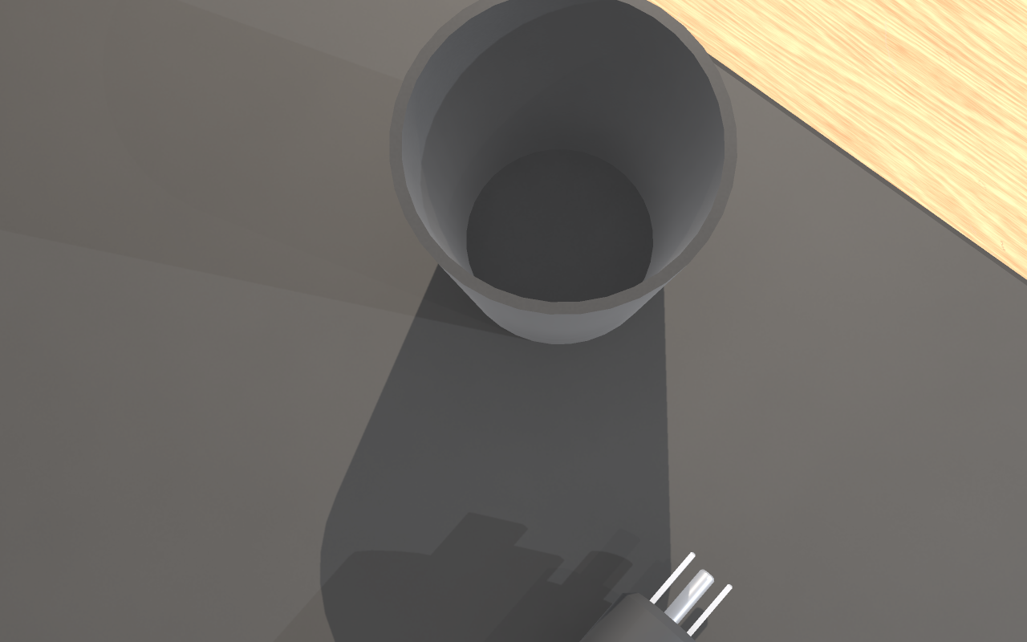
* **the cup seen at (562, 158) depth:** 650 mm
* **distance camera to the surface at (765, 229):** 649 mm
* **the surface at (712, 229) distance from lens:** 546 mm
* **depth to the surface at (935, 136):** 1401 mm
